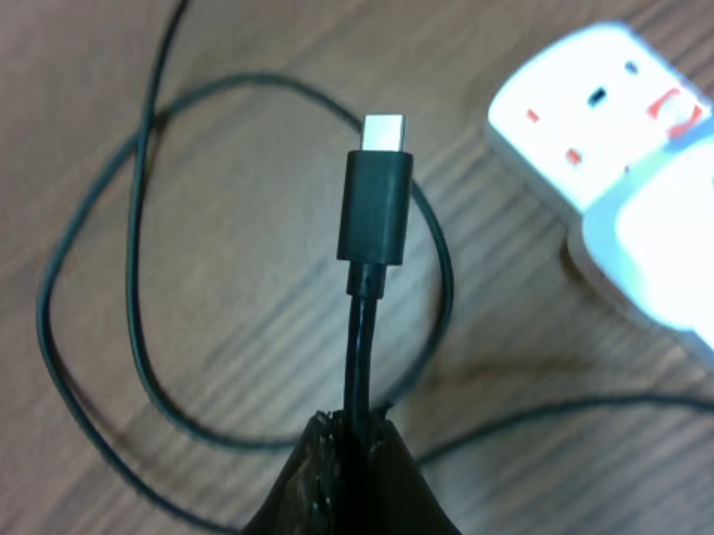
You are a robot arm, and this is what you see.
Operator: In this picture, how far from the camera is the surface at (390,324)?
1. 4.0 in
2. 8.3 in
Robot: 2.
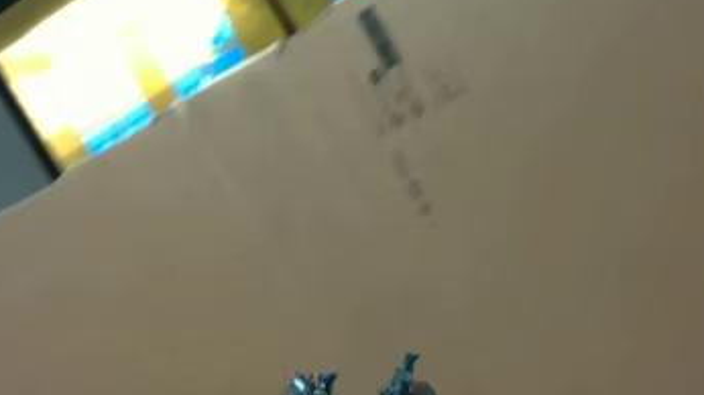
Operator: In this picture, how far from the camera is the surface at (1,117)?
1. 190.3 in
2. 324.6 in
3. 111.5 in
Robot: 3.
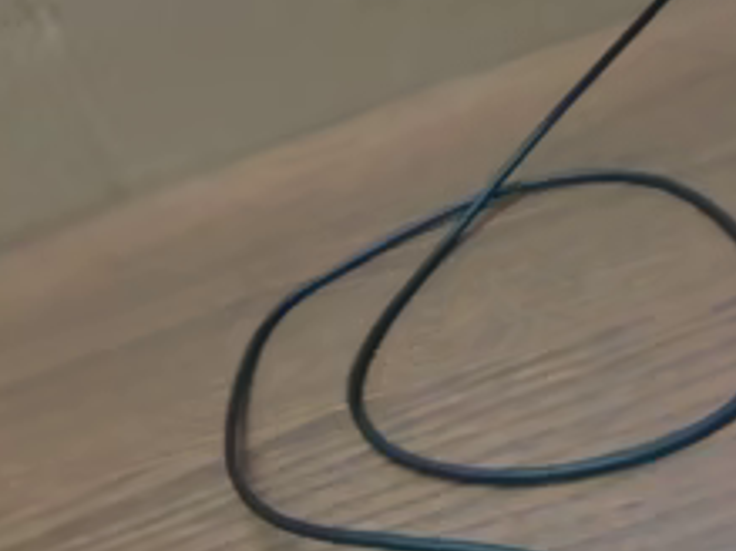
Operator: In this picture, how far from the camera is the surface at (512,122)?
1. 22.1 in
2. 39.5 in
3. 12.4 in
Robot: 1.
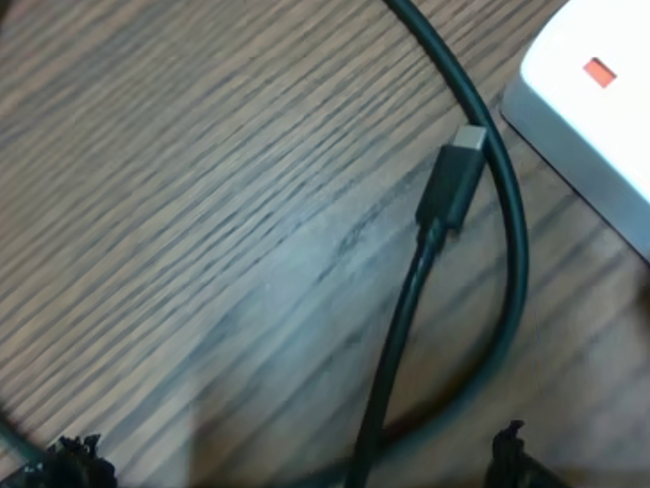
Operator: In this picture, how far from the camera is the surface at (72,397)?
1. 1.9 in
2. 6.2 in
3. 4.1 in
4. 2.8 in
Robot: 2.
